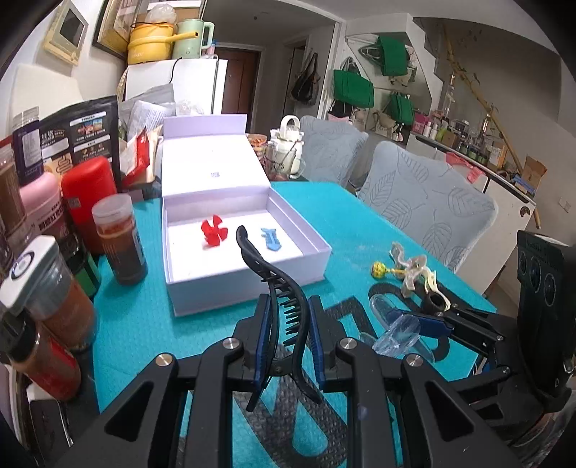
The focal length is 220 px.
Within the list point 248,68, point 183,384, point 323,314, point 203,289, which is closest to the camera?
point 183,384

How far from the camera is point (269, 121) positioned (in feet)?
10.267

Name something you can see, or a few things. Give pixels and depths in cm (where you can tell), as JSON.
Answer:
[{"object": "yellow ball pin", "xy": [379, 269], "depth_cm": 34.1}, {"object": "white fridge", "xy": [187, 86], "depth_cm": 77.6}, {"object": "cream clip", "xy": [432, 283], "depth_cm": 33.4}, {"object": "open lilac box", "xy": [248, 284], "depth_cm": 26.4}, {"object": "black ring", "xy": [434, 302]}]

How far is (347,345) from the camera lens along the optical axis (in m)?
0.076

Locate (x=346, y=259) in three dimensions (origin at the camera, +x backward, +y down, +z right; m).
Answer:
(-0.381, 0.028, 0.105)

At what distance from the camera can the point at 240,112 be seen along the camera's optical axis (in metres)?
3.402

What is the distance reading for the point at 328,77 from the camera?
159.4 cm

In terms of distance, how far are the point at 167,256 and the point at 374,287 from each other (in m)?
0.310

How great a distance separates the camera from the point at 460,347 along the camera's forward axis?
237 mm

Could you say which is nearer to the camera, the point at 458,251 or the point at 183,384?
the point at 183,384

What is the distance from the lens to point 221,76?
2.700ft

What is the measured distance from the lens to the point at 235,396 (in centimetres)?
17.6

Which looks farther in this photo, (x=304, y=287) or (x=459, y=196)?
(x=459, y=196)

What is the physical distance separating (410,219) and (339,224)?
0.267m

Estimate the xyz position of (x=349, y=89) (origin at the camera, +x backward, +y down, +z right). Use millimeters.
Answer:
(-1543, -1363, 557)

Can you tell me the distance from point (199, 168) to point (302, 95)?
2.078 m

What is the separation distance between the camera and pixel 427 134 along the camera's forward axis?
1.332 m

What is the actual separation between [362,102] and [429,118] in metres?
0.637
